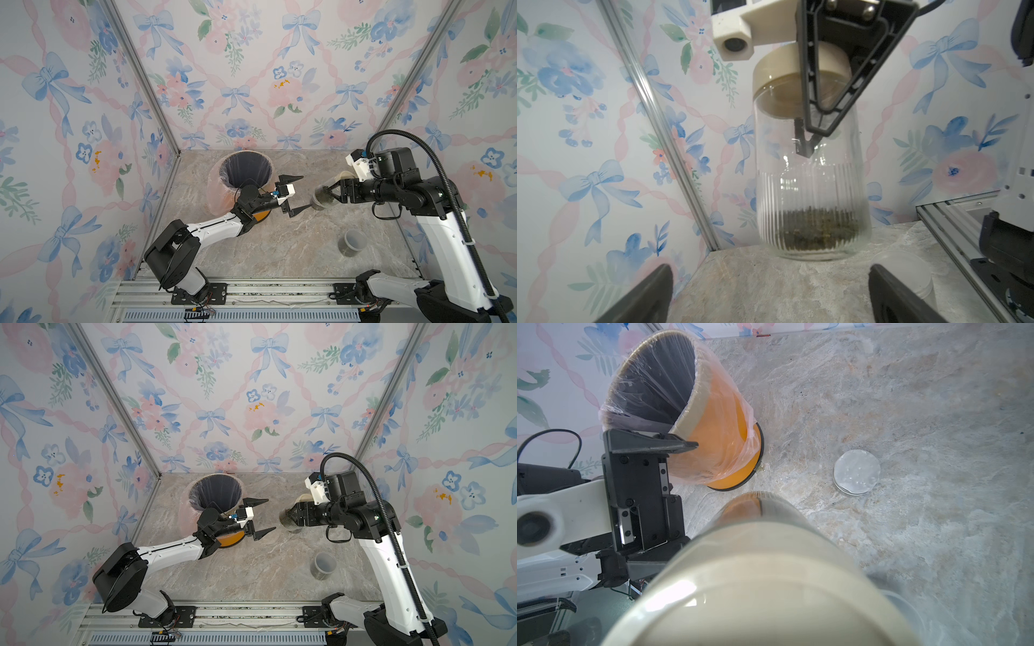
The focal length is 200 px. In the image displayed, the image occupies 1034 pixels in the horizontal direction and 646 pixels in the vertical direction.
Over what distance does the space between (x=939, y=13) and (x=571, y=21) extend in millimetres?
927

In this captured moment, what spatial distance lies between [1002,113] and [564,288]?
104.7 cm

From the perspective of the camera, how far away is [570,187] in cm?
45.7

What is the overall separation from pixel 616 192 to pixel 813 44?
25.15 inches

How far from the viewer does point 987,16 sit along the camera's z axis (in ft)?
1.416

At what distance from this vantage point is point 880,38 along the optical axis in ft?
0.411

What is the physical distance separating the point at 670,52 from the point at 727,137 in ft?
0.994

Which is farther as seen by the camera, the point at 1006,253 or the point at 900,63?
the point at 900,63

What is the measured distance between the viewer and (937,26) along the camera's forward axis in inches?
17.85

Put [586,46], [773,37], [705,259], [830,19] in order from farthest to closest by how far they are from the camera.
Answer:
[705,259]
[586,46]
[773,37]
[830,19]

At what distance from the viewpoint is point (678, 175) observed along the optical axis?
2.416 ft

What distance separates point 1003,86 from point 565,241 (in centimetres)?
103.9

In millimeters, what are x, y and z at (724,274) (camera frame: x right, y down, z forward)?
(-155, 319, 603)

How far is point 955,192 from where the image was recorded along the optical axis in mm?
555

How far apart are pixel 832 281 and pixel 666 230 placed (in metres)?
0.526

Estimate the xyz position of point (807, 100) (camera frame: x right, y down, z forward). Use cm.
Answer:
(2.0, -3.6, 12.4)

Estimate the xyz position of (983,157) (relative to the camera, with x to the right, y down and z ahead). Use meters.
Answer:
(0.539, -0.011, 0.517)

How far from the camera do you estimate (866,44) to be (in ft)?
0.436

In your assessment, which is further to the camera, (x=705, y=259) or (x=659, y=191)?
(x=705, y=259)

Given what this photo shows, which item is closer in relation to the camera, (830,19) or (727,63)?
(830,19)

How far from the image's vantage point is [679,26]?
58.7 centimetres

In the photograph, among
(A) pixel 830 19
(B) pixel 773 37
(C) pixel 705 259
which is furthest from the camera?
(C) pixel 705 259

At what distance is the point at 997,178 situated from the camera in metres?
0.526
